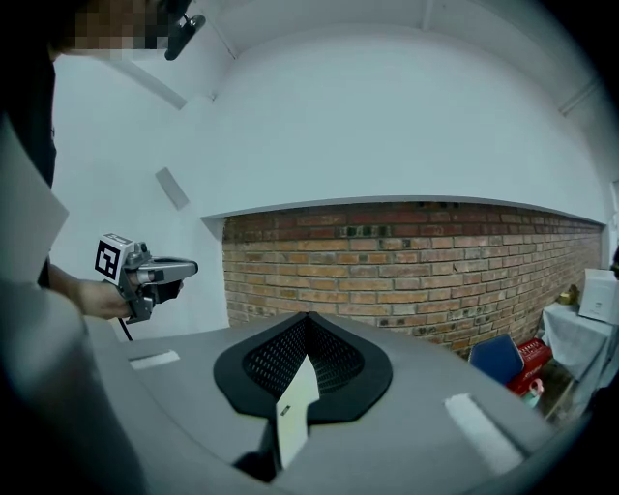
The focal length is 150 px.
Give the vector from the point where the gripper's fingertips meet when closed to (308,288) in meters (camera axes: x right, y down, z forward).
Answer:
(-0.003, 0.158, 0.566)

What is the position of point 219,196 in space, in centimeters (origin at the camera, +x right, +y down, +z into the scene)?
(-44.3, -23.1, 62.7)

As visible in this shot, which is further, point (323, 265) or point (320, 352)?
point (323, 265)

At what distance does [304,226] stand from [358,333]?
0.618 metres

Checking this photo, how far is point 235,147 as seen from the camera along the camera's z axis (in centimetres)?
60.7

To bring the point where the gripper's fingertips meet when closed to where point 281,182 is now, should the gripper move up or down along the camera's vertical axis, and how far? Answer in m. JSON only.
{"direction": "up", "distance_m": 0.296}

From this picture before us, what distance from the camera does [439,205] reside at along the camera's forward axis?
0.523 meters

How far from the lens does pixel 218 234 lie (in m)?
0.790

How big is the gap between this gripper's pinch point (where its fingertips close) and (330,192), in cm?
46.4

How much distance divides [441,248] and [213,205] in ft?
3.593

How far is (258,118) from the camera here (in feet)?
1.896

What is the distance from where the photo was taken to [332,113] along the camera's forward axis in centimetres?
49.1

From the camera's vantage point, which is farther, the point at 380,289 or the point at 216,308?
the point at 216,308

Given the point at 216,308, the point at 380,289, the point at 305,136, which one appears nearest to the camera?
the point at 305,136

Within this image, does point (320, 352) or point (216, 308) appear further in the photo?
point (216, 308)

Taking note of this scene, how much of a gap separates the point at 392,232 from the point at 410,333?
1.592 ft

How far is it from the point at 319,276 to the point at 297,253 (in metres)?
0.151

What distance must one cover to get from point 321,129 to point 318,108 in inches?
5.02

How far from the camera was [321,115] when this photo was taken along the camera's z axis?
50.2cm

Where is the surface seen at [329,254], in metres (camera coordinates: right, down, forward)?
(0.086, 0.048, 0.651)

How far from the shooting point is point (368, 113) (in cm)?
45.4

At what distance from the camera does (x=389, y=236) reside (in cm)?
58.6

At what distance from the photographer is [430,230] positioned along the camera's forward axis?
0.537m

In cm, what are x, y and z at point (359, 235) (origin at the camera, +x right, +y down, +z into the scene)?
(21.5, -3.8, 61.9)

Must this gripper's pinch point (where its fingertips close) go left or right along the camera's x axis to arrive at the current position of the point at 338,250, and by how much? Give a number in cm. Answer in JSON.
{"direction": "right", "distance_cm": 13.1}

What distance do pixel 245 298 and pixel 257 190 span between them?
0.583 meters

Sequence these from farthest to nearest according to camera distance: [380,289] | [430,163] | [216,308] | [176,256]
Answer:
[216,308], [176,256], [380,289], [430,163]
